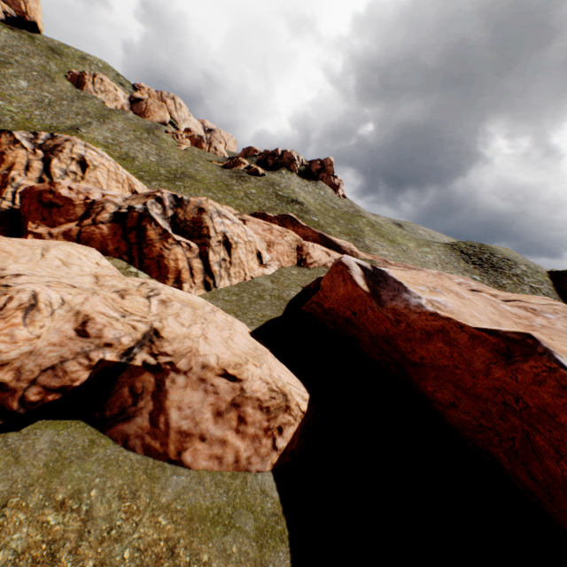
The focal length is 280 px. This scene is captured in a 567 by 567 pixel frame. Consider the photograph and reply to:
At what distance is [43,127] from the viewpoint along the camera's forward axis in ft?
156

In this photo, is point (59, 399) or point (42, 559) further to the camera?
point (59, 399)

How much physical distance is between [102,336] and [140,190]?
25.6m

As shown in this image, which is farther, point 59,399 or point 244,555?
point 59,399

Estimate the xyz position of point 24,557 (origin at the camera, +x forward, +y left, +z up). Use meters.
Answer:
(7.33, 6.70, -7.09)

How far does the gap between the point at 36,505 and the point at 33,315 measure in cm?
616

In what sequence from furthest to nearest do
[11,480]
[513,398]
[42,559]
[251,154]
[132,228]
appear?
1. [251,154]
2. [132,228]
3. [513,398]
4. [11,480]
5. [42,559]

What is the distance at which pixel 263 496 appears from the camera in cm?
1002

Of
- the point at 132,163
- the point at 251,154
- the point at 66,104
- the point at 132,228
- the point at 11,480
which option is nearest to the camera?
the point at 11,480

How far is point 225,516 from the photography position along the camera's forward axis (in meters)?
9.25

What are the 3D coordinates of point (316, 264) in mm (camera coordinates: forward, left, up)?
(32031, -3754, 2152)

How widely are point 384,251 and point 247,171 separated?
37249 mm

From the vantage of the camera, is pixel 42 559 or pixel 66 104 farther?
pixel 66 104

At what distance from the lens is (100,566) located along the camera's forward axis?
758cm

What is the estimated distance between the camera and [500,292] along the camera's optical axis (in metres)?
23.1

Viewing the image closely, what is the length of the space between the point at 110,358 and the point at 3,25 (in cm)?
11391

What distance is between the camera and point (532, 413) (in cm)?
1059

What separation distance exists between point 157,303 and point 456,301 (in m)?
15.7

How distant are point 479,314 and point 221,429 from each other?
1429cm

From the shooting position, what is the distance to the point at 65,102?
6019cm

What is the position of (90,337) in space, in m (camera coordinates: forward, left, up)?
(10.89, 7.40, -2.06)

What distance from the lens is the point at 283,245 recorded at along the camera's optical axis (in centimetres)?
3128

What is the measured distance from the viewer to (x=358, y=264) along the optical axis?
18.9 m
